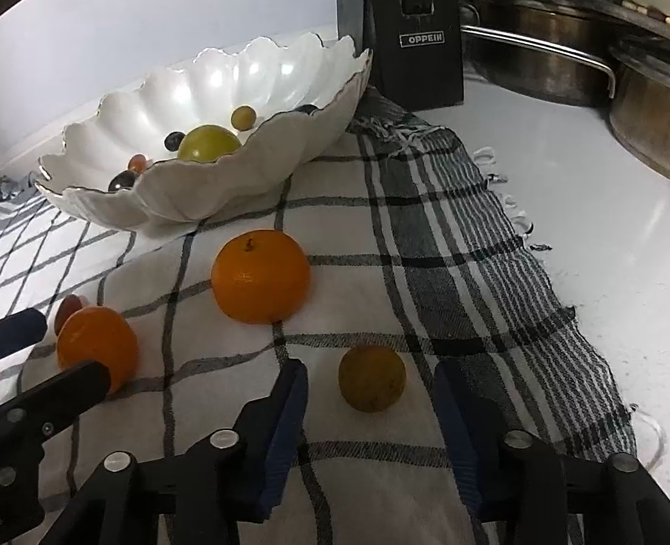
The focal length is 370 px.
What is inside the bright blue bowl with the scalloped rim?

The scalloped bowl is white, not blue, and it holds several small round fruits, including a yellow-green one.

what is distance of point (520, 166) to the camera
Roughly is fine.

The distance between the lens and point (520, 166) is 24 centimeters.

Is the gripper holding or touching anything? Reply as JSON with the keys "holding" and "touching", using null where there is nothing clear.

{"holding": null, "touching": null}

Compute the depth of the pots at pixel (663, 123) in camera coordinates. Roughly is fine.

From the lens, the pots at pixel (663, 123) is about 19 centimeters away.

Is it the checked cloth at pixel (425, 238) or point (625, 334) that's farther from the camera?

Between the checked cloth at pixel (425, 238) and point (625, 334), the object deeper in the scene is the checked cloth at pixel (425, 238).

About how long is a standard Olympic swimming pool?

An Olympic swimming pool is 50 metres long.

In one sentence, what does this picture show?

Black gripper fingers reach over a checked cloth on a white counter with some round fruits on it, a white scalloped bowl holding more small fruits, and metal pots in the background.

